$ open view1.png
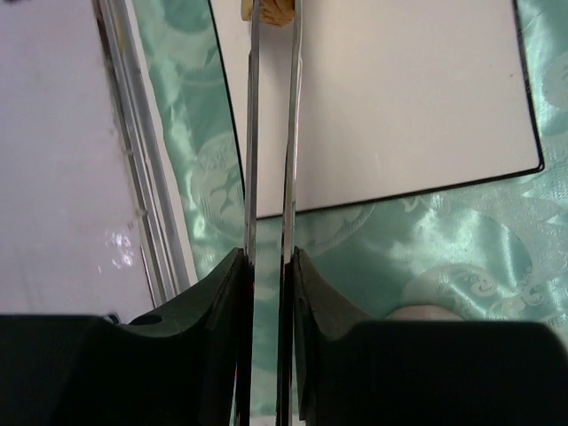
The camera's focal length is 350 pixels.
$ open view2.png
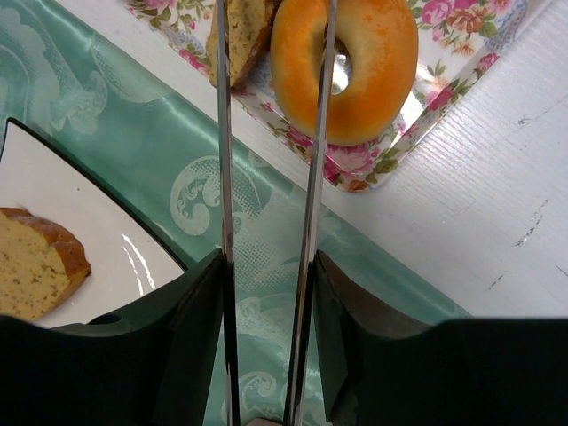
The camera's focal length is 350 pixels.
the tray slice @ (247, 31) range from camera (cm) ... 19.8
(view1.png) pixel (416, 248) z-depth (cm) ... 26.9
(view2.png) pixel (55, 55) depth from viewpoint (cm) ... 27.2
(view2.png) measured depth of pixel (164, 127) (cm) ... 25.8
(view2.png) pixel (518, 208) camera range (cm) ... 21.2
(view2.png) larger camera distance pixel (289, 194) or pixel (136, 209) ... pixel (136, 209)
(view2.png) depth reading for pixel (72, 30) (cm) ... 26.3
